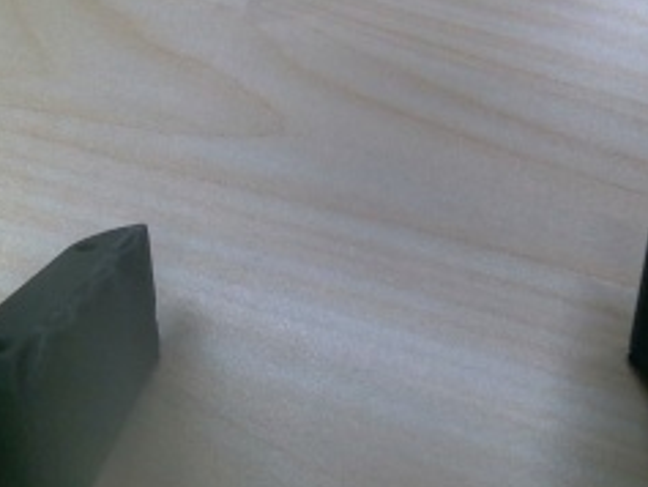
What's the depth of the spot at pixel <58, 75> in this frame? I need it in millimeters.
around 133 millimeters
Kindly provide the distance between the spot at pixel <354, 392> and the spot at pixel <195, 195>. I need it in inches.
around 2 inches
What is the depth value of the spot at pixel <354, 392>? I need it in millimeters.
around 100 millimeters
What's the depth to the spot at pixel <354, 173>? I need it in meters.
around 0.12 meters
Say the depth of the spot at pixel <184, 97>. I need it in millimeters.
around 129 millimeters
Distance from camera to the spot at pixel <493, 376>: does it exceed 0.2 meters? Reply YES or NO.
NO
